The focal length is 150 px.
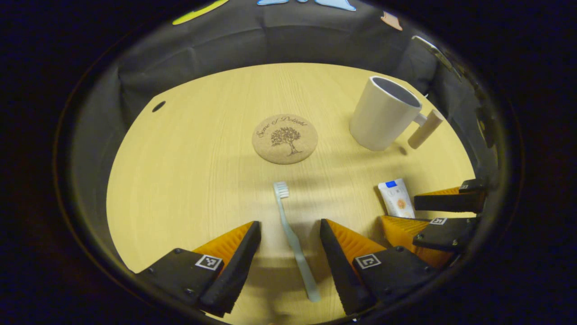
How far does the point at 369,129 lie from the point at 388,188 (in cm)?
10.1

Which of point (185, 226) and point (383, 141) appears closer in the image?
point (185, 226)

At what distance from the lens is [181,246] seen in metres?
0.136

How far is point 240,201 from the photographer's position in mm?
171

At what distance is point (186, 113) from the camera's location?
9.97 inches

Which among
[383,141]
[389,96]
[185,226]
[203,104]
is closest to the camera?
[389,96]

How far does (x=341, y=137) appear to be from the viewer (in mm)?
217

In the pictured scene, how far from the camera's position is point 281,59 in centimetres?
45.4

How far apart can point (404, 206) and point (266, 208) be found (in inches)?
7.56

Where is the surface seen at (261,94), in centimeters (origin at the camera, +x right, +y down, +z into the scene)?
(-5.7, -18.0, 26.9)

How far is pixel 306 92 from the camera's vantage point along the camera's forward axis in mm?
272

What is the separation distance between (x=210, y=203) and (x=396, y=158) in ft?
1.003

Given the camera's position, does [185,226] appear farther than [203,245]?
Yes

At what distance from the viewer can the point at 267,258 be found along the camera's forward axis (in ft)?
0.458

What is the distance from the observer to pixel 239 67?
0.464 metres

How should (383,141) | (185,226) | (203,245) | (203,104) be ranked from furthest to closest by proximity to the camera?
1. (203,104)
2. (383,141)
3. (185,226)
4. (203,245)

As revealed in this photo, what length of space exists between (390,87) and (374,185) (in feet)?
0.595

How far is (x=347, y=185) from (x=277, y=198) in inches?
3.71

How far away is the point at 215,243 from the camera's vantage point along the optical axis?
96mm

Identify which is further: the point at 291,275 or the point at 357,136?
the point at 357,136

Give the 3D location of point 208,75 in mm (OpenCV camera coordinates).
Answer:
(-372, -494, 459)

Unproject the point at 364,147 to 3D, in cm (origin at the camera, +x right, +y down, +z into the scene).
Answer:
(12.3, -3.8, 20.9)

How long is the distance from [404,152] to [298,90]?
263 mm
